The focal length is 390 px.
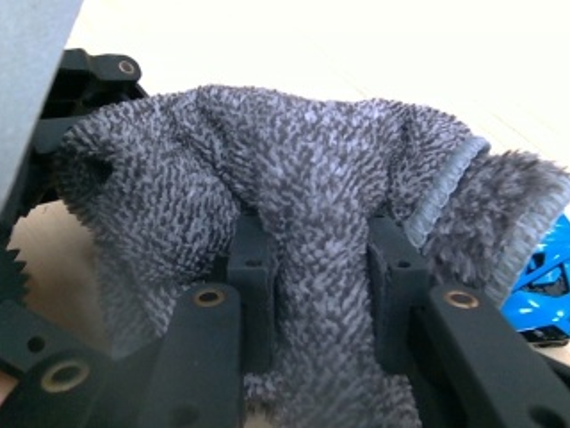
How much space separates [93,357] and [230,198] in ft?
0.142

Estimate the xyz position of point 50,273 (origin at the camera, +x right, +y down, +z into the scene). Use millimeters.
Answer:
(-94, 24, 154)

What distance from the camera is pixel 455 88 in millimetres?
190

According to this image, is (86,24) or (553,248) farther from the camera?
(86,24)

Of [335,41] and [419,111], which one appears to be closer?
[419,111]

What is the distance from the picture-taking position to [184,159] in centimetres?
8.7

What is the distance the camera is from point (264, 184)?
8.3 cm

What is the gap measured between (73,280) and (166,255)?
92 millimetres

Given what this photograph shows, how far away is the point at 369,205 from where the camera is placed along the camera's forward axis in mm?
88

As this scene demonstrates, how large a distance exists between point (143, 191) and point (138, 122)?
0.055 feet

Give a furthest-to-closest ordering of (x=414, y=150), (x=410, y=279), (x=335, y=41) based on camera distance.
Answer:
(x=335, y=41) > (x=414, y=150) > (x=410, y=279)

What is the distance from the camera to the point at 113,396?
5.4 centimetres

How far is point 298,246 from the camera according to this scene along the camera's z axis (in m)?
0.078

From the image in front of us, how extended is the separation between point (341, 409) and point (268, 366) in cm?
1.7

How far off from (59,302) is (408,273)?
137mm

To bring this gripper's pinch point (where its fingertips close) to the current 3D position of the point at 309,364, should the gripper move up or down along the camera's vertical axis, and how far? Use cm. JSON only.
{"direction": "down", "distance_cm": 2.3}

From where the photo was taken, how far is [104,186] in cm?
8.5

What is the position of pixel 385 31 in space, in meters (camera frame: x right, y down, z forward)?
(0.053, -0.097, 0.206)

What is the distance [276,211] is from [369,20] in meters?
0.171

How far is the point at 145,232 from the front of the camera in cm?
8.3

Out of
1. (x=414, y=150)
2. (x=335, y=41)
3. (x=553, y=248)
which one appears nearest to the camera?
(x=414, y=150)

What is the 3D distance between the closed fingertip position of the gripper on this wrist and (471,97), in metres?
0.129

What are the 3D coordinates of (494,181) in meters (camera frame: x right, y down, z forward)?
(0.045, -0.007, 0.084)

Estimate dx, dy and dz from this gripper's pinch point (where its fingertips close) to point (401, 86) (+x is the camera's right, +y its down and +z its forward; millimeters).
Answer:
(51, -69, 78)

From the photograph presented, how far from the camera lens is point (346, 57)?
198mm

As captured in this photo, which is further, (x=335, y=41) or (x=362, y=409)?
(x=335, y=41)

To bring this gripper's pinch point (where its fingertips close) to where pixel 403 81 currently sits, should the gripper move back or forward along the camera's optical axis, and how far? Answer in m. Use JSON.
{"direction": "forward", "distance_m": 0.080}
